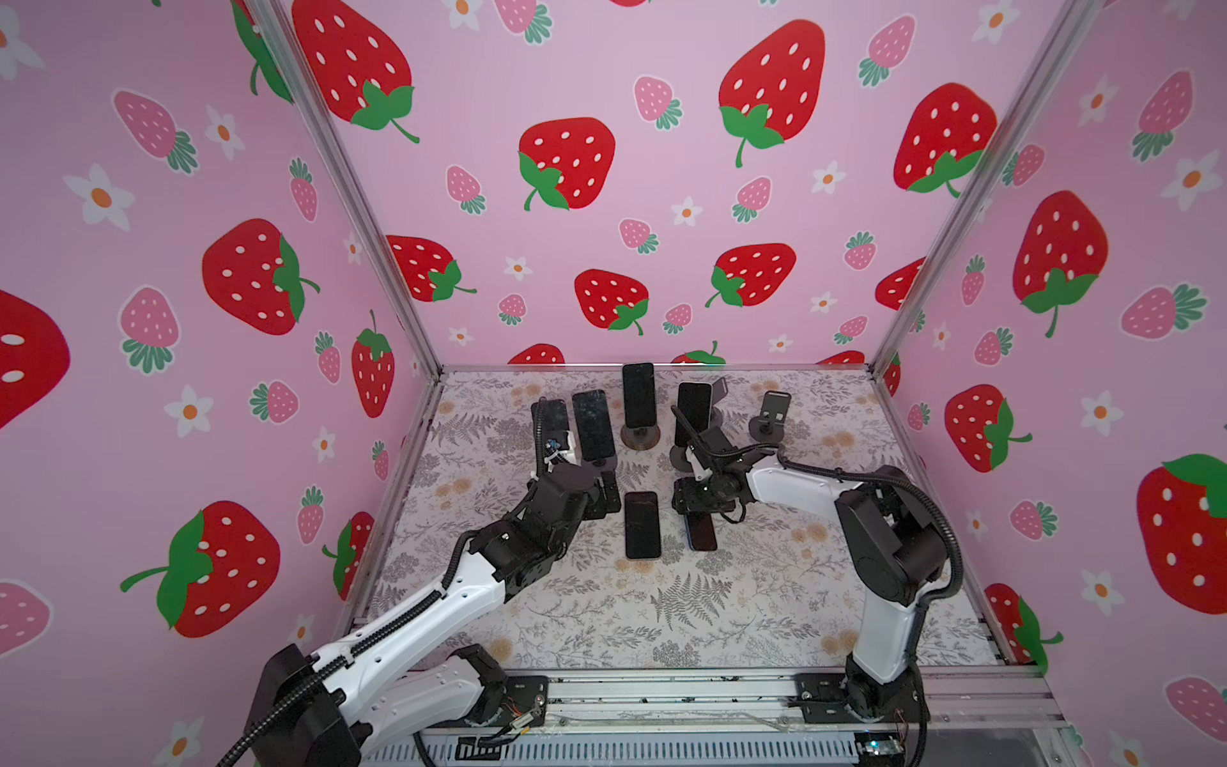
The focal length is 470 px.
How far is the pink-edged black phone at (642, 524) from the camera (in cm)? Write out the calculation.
Actual span ≈ 14.1 cm
Edges: (642, 490), (642, 558)
Apparent span = 558 - 490 = 68 px
Distance from the camera = focal length · actual span / apparent span = 470 · 14.1 / 68 = 97.5 cm
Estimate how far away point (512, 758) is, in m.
0.71
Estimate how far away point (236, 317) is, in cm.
65.0
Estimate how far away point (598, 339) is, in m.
1.20
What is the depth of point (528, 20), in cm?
72.0
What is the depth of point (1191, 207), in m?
0.56
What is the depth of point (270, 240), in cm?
71.1
